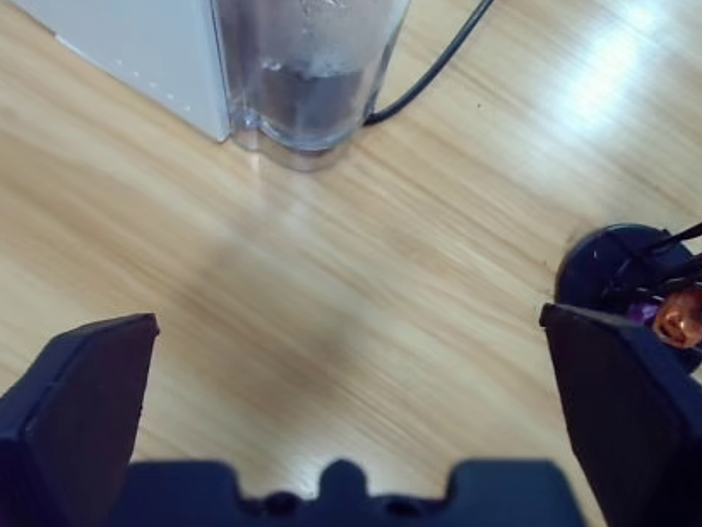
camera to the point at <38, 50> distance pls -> 13.1 inches
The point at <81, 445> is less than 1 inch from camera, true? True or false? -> false
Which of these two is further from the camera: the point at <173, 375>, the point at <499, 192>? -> the point at <499, 192>
